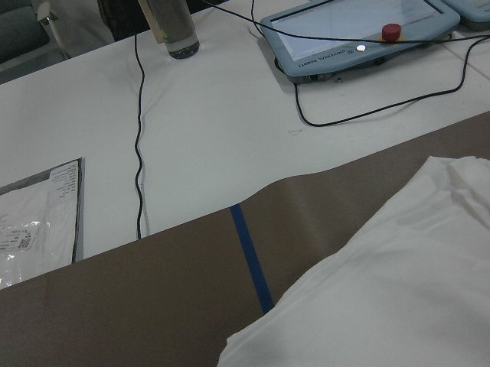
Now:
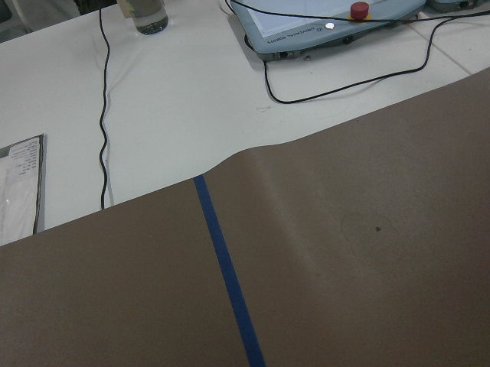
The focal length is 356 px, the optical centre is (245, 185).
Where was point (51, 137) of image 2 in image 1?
[89, 160]
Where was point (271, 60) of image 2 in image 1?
[302, 83]
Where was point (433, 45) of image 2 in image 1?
[469, 65]
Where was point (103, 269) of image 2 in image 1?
[143, 299]
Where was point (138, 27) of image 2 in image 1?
[171, 52]
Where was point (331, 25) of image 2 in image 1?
[362, 47]
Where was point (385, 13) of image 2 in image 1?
[417, 34]
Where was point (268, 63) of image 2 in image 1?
[299, 86]
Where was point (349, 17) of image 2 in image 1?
[380, 38]
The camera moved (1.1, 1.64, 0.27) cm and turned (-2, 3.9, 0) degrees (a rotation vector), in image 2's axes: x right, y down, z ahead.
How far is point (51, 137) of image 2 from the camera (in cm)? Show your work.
Same point in image 1: (89, 160)
Lens distortion: small
Without the rotation = (89, 160) rotated by (2, -3.9, 0) degrees = (59, 146)
Disparity in y = 146 - 137 = 9 px, too small to triangulate
Depth by eye ≈ 58.1 cm
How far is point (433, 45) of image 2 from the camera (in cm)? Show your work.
Same point in image 1: (469, 65)
Lens distortion: small
Without the rotation = (469, 65) rotated by (2, -3.9, 0) degrees = (439, 56)
Disparity in y = 56 - 45 = 11 px
Pixels from centre = 56 - 185 = -129 px
Depth = (focal length × move down - pixels from centre × move ahead) / disparity = (356 × 1.64 - (-129) × 0.27) / 11 = (583.84 - (-34.83)) / 11 = 618.67 / 11 = 56.2 cm
